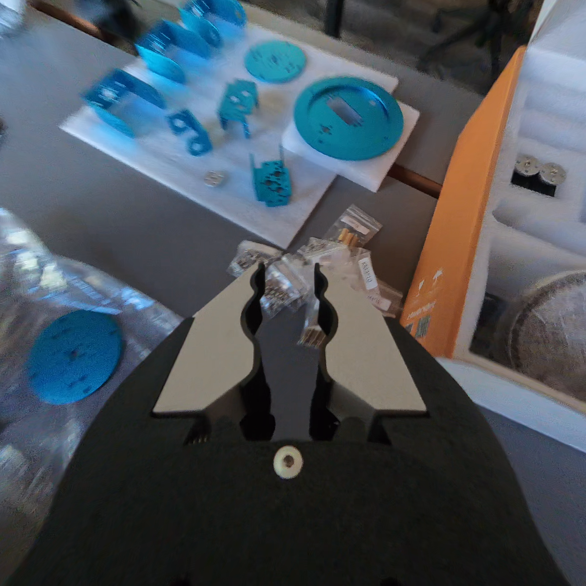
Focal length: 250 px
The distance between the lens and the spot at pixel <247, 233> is 0.255 m.
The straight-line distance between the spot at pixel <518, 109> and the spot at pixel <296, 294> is 0.241 m.
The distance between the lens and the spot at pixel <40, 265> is 0.236 m.
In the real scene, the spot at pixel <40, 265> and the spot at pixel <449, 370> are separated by 0.358 m, point to point.
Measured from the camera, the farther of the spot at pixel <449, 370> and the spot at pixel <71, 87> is the spot at pixel <71, 87>.
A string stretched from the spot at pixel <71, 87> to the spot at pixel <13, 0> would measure 0.152 m.
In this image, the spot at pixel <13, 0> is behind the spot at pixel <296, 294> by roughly 0.102 m.
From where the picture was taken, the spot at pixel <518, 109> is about 0.205 m away.
